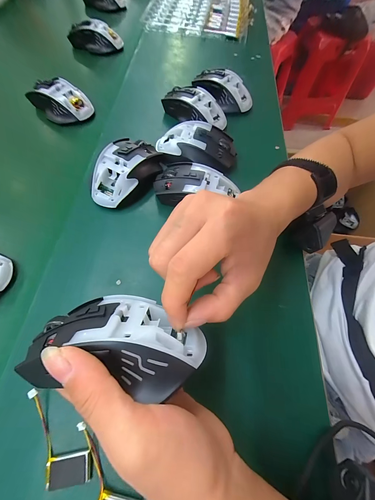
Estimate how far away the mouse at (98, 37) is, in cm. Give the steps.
Endpoints: (70, 30), (123, 47)
Real size ≈ 12.2 cm
Size in pixels = √((123 − 70)² + (47 − 30)²) = 56 px
Focal length ≈ 220 px
Distance from the camera = focal length × real size ÷ size in pixels = 220 × 12.2 ÷ 56 = 47.9 cm
